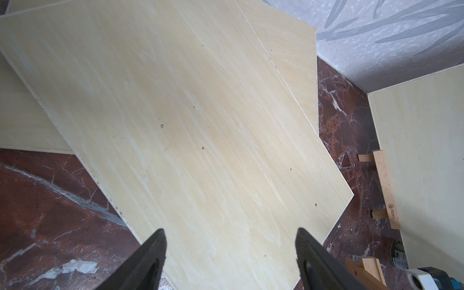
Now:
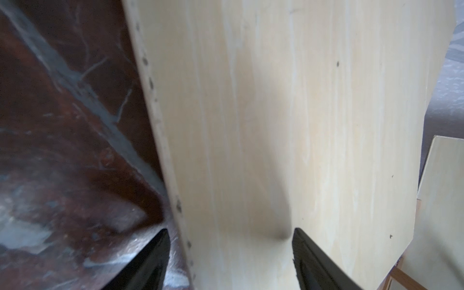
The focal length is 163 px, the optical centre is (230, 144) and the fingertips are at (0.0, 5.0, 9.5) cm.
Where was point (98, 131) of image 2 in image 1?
[101, 217]
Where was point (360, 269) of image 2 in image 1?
[288, 238]
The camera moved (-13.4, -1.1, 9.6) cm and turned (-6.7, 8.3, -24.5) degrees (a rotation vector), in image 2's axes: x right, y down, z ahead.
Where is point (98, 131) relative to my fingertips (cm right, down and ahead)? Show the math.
Same point in image 1: (101, 217)
Lens distortion: small
With the camera's turn undone = (101, 217) rotated by (6.7, -8.3, 24.5) degrees = (44, 133)
Parallax in x = 44 − 98 = -54 px
Pixels from centre = 44 − 230 = -186 px
Depth = (focal length × move right − pixels from centre × move ahead) ÷ parallax = (163 × (-13.4) − (-186) × 9.6) ÷ (-54) = (-2184.2 − (-1785.6)) ÷ (-54) = -398.6 ÷ (-54) = 7.4 cm
Right of the camera = (x − centre x) × depth ÷ focal length = (98 − 230) × 7.4 ÷ 163 = -6.0 cm
Down from the camera = (y − centre y) × depth ÷ focal length = (131 − 144) × 7.4 ÷ 163 = -0.6 cm
From the fingertips = (right, down, depth) − fingertips = (-6.0, -0.6, 7.4) − (0.0, 5.0, 9.5) = (-6.0, -5.6, -2.1) cm
If I closed now, would that point be between the fingertips? no
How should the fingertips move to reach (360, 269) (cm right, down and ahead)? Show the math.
Same point in image 1: (288, 238)
Lens distortion: small
With the camera's turn undone = (288, 238) rotated by (6.7, -8.3, 24.5) degrees = (224, 222)
Parallax in x = 224 − 360 = -136 px
Pixels from centre = 224 − 230 = -6 px
Depth = (focal length × move right − pixels from centre × move ahead) ÷ parallax = (163 × (-13.4) − (-6) × 9.6) ÷ (-136) = (-2184.2 − (-57.6)) ÷ (-136) = -2126.6 ÷ (-136) = 15.6 cm
Right of the camera ≈ 12.5 cm
Down from the camera ≈ 11.3 cm
From the fingertips = (right, down, depth) − fingertips = (12.5, 11.3, 15.6) − (0.0, 5.0, 9.5) = (12.5, 6.3, 6.1) cm
If I closed now, would that point be between the fingertips? no
